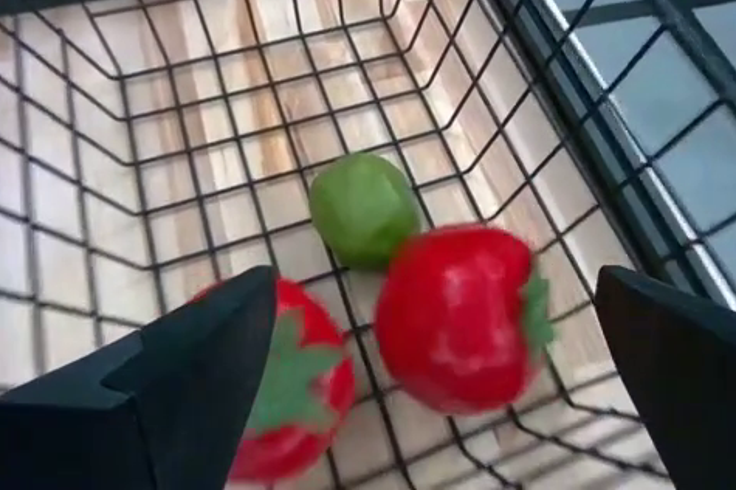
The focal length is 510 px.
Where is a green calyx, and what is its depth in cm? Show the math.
Position in the image: (536, 327)
Edges: (531, 275), (540, 352)
Apparent size = √((540 − 531)² + (352 − 275)²) = 78 px
True size ≈ 2.7 cm
Distance from the camera = focal length × true size ÷ apparent size = 510 × 2.7 ÷ 78 = 17.7 cm
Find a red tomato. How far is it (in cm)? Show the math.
Position in the image: (460, 324)
Edges: (451, 226), (473, 413)
Apparent size = √((473 − 451)² + (413 − 226)²) = 188 px
True size ≈ 6.4 cm
Distance from the camera = focal length × true size ÷ apparent size = 510 × 6.4 ÷ 188 = 17.4 cm
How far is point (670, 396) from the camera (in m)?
0.08
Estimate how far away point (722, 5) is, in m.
1.58
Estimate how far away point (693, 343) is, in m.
0.08
